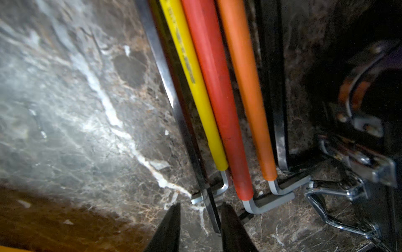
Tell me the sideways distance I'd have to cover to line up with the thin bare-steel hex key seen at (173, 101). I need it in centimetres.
Left 1.5 cm

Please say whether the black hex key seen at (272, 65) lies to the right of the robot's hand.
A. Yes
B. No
A

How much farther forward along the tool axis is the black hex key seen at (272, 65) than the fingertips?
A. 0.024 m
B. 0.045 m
A

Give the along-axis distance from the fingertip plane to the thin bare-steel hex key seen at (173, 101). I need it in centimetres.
1.3 cm

